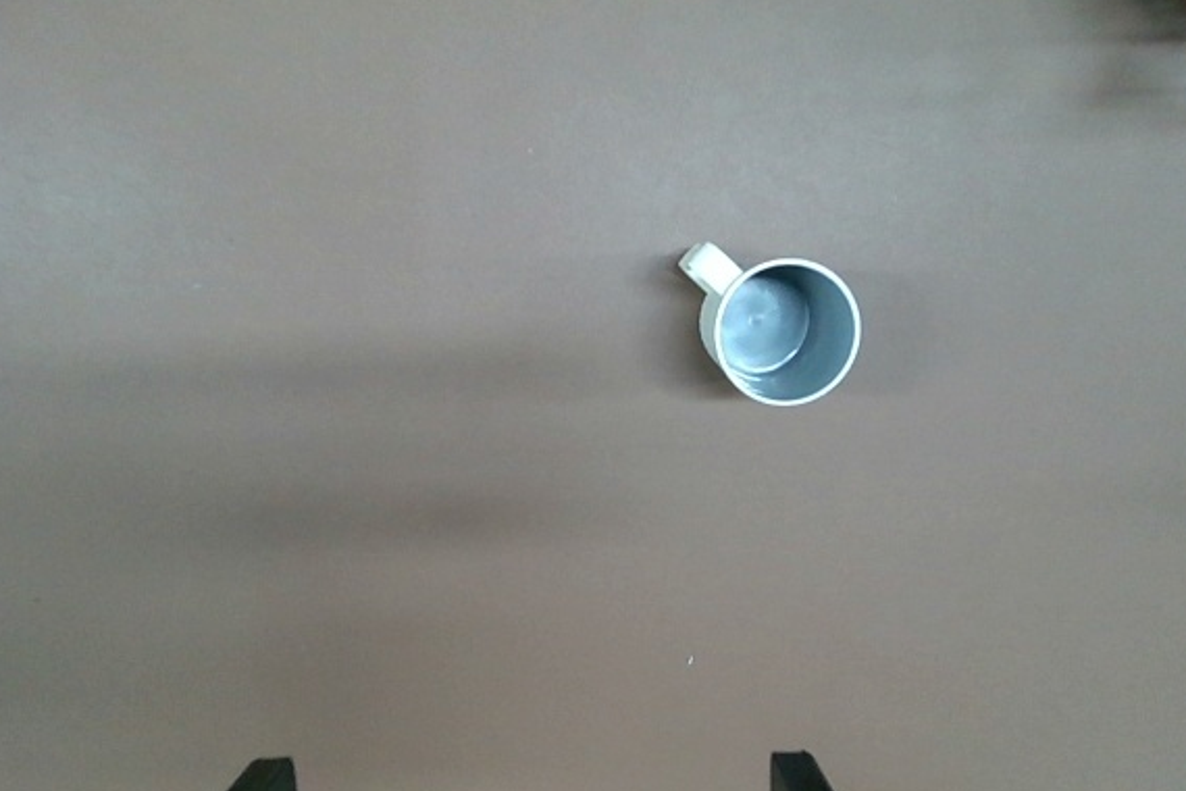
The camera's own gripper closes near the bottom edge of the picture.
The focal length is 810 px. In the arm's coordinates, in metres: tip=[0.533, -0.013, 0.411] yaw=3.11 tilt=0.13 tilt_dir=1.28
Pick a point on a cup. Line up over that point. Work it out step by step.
Cup: pixel (781, 323)
Going straight down, the gripper lands at: (587, 418)
Error right in the picture ≈ 0.127 m
Error up in the picture ≈ 0.065 m
Picture right, in the arm's axes = (cos(yaw), sin(yaw)) = (cos(3.11), sin(3.11)) = (-1.000, 0.032)
Picture up, in the arm's axes = (-sin(yaw), cos(yaw)) = (-0.032, -1.000)
Move = error right · picture right + error up · picture up = 0.127 · (-1.000, 0.032) + 0.065 · (-0.032, -1.000) = (-0.129, -0.061) m
Goal = tip + move = (0.533, -0.013) + (-0.129, -0.061) = (0.404, -0.074) m
Length of the move = √((-0.129)² + (-0.061)²) = 0.143 m
Lined up before the move (within 0.02 m)? 0.143 ≥ 0.02, so no
